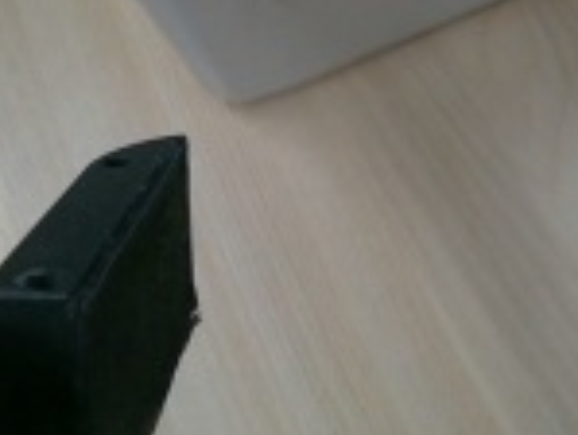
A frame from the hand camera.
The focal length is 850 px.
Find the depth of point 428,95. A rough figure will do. It's about 10 inches away.
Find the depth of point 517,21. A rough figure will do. It's about 10 inches away.
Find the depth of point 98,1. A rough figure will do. It's about 11 inches away.
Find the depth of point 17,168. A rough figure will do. It's about 11 inches away.
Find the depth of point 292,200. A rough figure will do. It's about 10 inches away.
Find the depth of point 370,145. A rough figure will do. It's about 10 inches away.
